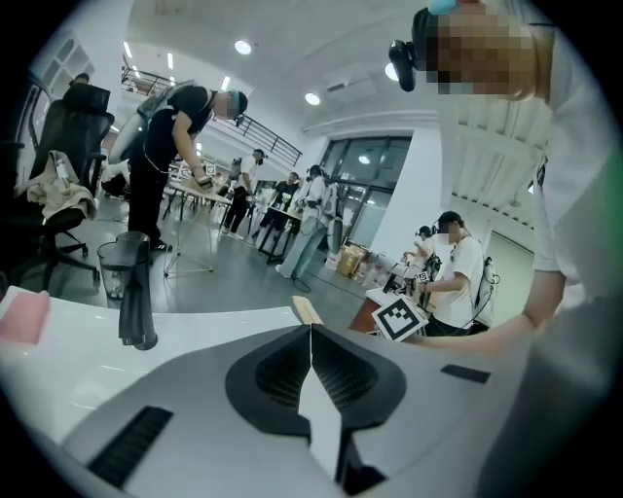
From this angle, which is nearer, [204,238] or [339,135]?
[204,238]

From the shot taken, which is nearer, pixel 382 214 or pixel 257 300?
pixel 257 300

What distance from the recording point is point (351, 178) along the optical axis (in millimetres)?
4708

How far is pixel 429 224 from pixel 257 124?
22.193 feet

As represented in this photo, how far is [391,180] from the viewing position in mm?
3810

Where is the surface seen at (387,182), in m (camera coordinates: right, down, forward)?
(2.240, -1.976, 3.844)

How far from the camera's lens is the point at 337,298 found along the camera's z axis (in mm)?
1973

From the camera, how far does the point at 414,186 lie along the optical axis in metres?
3.08

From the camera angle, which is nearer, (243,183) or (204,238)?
(204,238)

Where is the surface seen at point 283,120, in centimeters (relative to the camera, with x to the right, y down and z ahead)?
(-121.4, -555.0, 505.0)

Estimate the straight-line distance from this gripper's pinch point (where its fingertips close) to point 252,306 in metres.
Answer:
1.18

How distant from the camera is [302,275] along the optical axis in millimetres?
2227

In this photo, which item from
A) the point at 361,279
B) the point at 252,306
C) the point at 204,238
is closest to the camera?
the point at 252,306

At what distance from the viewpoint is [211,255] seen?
60.56 inches

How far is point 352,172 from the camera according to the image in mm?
4777

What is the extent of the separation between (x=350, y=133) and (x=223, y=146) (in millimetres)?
4872

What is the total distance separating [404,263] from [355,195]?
9.069 feet

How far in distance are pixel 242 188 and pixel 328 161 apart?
469.2 cm

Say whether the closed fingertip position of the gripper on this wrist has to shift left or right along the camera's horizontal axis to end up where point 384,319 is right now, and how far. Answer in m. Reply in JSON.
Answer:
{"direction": "right", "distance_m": 0.110}

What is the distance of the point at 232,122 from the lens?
401.9 cm

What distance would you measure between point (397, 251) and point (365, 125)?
4646 mm

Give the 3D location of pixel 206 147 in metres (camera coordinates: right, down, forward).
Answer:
(-3.821, -3.707, 4.022)

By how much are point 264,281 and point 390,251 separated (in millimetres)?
2958

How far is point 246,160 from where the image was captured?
7.216ft

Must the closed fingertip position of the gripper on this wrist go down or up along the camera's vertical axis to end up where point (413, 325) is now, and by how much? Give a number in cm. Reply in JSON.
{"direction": "down", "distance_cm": 6.3}

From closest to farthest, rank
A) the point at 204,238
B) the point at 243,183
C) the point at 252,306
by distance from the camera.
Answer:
the point at 252,306 < the point at 204,238 < the point at 243,183

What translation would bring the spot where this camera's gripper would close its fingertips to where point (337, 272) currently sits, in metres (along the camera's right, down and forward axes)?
(0.568, 0.492, 3.187)
